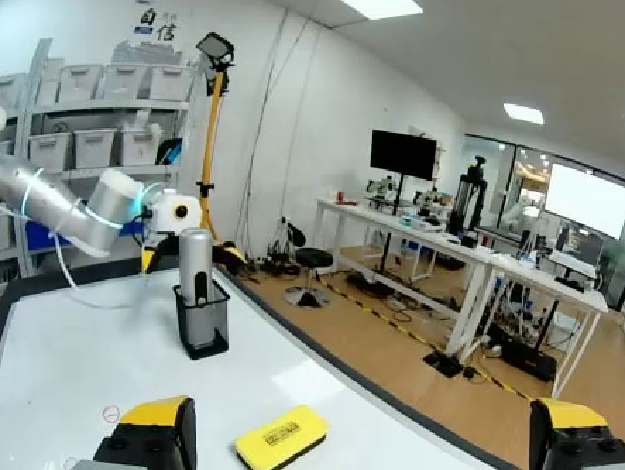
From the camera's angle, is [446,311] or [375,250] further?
[375,250]

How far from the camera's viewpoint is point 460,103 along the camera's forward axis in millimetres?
4229

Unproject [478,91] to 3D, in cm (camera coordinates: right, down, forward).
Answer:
(225.5, -218.1, 344.7)

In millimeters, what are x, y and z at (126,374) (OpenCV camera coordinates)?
(-293, 192, 349)

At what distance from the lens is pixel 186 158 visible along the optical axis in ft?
7.533

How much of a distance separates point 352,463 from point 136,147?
6.293ft

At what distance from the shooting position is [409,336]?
1.969 m

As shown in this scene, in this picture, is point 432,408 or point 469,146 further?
point 469,146

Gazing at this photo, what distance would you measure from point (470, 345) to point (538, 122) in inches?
156.86

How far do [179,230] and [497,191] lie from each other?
5.872 metres

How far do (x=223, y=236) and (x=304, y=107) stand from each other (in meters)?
1.510

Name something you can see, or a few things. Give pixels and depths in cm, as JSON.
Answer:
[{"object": "eraser", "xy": [281, 441], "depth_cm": 26.8}, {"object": "holder", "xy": [202, 325], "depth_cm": 41.4}]

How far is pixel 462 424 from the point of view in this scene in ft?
3.734

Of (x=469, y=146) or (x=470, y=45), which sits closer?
(x=470, y=45)

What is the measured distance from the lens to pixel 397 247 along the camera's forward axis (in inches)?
162.84

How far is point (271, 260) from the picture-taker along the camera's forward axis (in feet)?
9.510

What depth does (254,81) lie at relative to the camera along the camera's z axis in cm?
248.6

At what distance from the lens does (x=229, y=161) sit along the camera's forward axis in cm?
258.0
